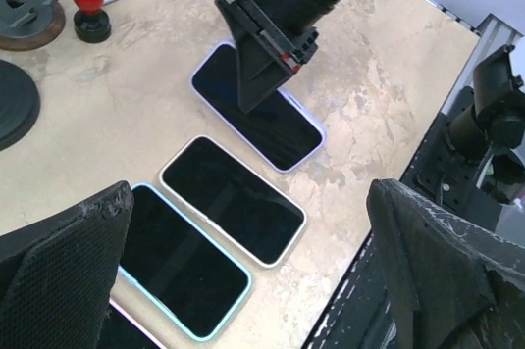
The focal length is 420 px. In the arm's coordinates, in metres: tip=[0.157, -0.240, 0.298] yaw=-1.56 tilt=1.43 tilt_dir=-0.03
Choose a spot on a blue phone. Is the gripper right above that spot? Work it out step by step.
Blue phone: pixel (178, 266)
Where the gripper would land: (196, 315)
Gap right in the picture: about -0.021 m
Gap up in the picture: about 0.041 m
Picture right, in the arm's axes = (cos(yaw), sin(yaw)) = (cos(-1.56), sin(-1.56)) = (0.011, -1.000)
Picture up, in the arm's axes = (-sin(yaw), cos(yaw)) = (1.000, 0.011)
Move = gap right * picture right + gap up * picture up = -0.021 * (0.011, -1.000) + 0.041 * (1.000, 0.011) = (0.041, 0.021) m
Goal = tip + move = (0.157, -0.240) + (0.041, 0.021) = (0.198, -0.219) m
Length of the move = sqrt(0.041^2 + 0.021^2) = 0.046 m
Lined up (within 0.02 m)? 0.046 >= 0.02, so no
